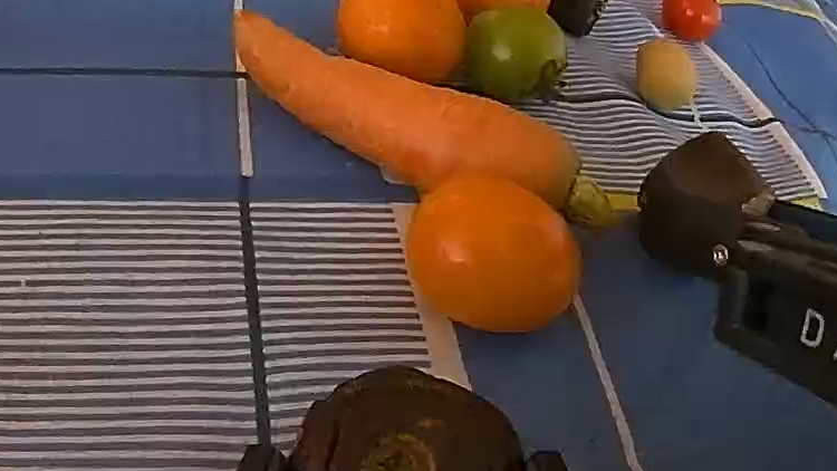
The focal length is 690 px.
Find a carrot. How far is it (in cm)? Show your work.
Position in the image: (420, 131)
Edges: (244, 68), (606, 200)
Size in pixels = √((606 − 244)² + (200 − 68)²) = 385 px
Physical size ≈ 10.0 cm
Distance from the camera = focal length × physical size / size in pixels = 690 × 10.0 / 385 = 17.9 cm
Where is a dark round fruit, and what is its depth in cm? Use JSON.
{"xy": [407, 468], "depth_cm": 10.6}
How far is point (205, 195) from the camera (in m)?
0.16
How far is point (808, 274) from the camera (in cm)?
9.2
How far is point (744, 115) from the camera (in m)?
0.25
